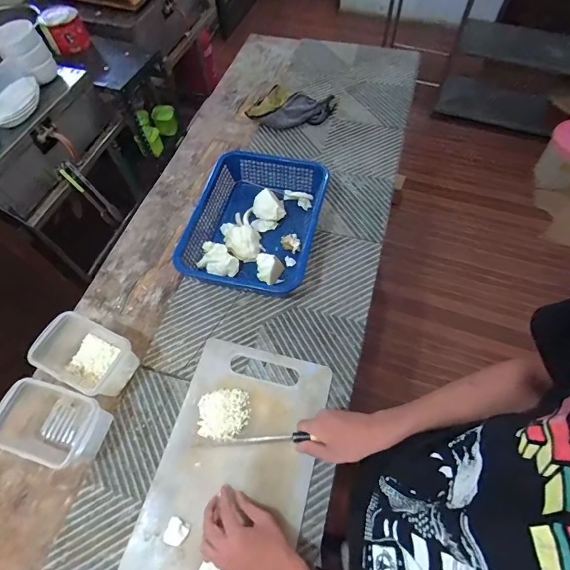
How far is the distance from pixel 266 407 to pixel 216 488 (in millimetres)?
147

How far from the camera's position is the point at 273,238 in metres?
0.796

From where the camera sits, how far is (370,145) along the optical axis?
3.127 ft

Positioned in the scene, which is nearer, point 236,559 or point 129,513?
point 236,559

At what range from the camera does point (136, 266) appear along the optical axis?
0.792m

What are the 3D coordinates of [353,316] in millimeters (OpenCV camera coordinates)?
(138, 63, 717)

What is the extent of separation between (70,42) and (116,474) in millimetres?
1536

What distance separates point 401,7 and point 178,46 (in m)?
1.155

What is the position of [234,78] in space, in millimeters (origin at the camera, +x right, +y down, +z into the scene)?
(-155, -626, 1078)

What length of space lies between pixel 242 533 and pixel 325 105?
3.149 feet

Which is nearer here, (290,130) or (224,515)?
(224,515)

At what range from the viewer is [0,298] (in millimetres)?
1166

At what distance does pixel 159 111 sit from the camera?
1.620 meters

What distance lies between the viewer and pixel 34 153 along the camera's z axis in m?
1.169

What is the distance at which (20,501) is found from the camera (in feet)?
1.941

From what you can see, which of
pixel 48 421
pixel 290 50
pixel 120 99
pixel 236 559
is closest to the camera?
pixel 236 559

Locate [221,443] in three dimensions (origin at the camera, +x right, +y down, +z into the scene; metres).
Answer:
(-0.107, 0.268, 0.598)

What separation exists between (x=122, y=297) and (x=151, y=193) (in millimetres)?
286

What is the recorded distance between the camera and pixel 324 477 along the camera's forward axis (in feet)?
1.907

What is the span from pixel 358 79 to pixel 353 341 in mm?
791

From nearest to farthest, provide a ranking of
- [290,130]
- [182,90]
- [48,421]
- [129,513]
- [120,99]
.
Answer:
[129,513] < [48,421] < [290,130] < [120,99] < [182,90]

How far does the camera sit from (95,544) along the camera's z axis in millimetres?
551

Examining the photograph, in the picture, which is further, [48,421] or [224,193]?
[224,193]
